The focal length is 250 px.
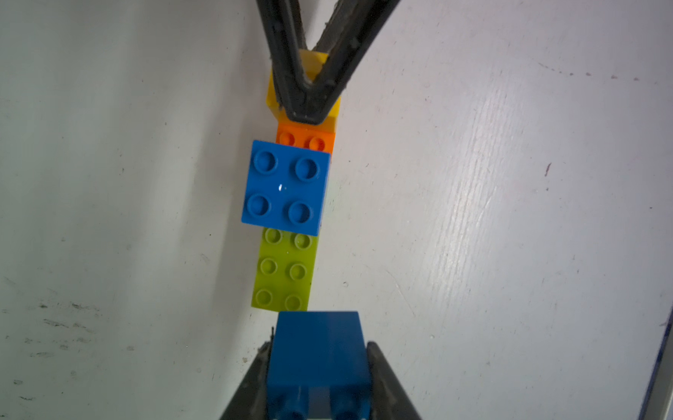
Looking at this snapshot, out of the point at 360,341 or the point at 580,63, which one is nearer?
the point at 360,341

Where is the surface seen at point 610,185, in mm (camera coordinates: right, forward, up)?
(203, 203, 17)

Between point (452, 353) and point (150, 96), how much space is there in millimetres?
299

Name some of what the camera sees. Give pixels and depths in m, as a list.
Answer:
- lime plate (285, 270): 0.137 m
- blue square (286, 187): 0.114 m
- blue brick (317, 365): 0.078 m

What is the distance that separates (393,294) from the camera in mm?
200

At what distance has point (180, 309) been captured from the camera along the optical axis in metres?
0.194

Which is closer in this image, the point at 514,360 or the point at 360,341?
the point at 360,341

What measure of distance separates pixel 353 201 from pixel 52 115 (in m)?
0.244

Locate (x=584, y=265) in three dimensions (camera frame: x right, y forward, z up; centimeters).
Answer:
(18.6, 20.5, -3.9)

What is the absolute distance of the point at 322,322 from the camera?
0.093 meters

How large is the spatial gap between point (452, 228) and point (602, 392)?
16.7cm

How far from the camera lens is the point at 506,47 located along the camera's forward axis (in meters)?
0.197

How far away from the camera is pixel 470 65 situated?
7.74 inches

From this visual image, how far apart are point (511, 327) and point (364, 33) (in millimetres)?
222

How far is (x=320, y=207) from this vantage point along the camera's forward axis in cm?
11.5

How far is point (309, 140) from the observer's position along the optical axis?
0.129 m

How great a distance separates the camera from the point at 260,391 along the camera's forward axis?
2.73 inches
